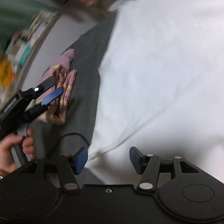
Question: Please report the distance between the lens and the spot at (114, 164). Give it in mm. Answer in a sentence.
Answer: The estimated depth of the spot at (114, 164) from the camera is 164 millimeters.

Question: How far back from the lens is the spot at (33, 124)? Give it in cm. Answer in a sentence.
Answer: From where the picture was taken, the spot at (33, 124) is about 48.9 centimeters away.

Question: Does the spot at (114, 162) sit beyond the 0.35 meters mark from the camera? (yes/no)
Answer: no

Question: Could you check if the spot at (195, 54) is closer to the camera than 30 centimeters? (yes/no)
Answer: yes

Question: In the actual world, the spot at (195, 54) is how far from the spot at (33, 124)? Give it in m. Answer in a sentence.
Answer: A straight line from the spot at (195, 54) to the spot at (33, 124) would be 0.591 meters long.

